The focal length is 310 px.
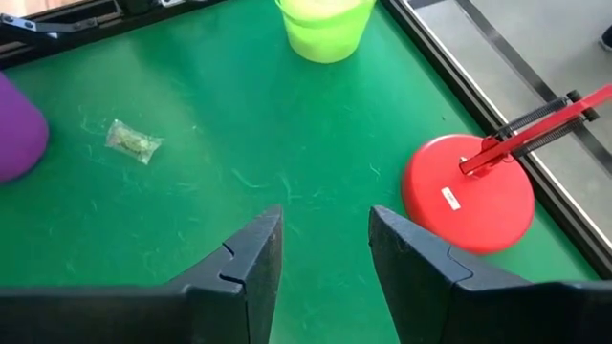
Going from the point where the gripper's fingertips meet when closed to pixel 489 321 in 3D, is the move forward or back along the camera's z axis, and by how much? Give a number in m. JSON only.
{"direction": "back", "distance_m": 0.060}

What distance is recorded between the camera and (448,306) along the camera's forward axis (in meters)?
0.060

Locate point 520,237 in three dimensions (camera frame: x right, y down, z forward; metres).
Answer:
(0.235, 0.072, 0.336)

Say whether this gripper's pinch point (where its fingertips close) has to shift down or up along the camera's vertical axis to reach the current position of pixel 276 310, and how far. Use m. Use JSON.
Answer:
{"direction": "down", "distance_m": 0.129}

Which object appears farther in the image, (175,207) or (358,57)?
(358,57)

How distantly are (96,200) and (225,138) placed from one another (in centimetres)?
17.2

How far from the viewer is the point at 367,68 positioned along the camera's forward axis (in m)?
0.458

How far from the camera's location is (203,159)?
397mm

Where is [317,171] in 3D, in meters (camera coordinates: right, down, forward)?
(0.016, 0.000, 0.392)

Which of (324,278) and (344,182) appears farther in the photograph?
(344,182)

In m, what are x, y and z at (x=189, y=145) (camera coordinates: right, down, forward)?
(-0.151, -0.033, 0.405)

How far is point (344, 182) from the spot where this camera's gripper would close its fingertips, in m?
0.280

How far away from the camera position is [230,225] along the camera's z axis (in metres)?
0.364

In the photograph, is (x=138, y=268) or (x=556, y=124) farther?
(x=138, y=268)

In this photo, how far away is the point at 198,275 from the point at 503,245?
0.363 meters

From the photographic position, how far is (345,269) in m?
0.345

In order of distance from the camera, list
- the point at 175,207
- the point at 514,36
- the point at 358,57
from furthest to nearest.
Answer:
1. the point at 514,36
2. the point at 358,57
3. the point at 175,207

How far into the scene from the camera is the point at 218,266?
0.213ft

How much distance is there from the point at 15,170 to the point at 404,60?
0.529m

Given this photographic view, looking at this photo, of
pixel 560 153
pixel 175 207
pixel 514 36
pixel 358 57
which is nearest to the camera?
pixel 175 207

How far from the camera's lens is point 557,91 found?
1470mm

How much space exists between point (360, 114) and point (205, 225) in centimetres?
24.8

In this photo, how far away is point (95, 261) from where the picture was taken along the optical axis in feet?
1.134

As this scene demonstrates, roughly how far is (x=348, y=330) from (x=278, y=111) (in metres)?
0.282

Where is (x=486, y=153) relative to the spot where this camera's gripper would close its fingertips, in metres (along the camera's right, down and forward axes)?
(0.173, -0.037, 0.204)

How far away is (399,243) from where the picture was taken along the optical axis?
0.264ft

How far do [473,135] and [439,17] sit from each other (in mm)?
1541
